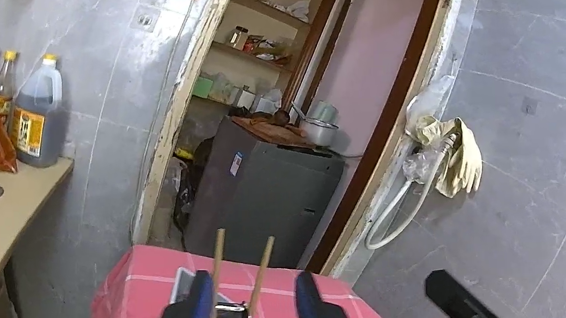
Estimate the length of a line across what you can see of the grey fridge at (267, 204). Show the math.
Physical size ≈ 66.2 cm
Opposite edges: (202, 179), (318, 225)
Apparent size = √((318 − 202)² + (225 − 179)²) = 125 px
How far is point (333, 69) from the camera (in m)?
1.68
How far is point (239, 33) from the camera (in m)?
1.77
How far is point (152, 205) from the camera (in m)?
0.79
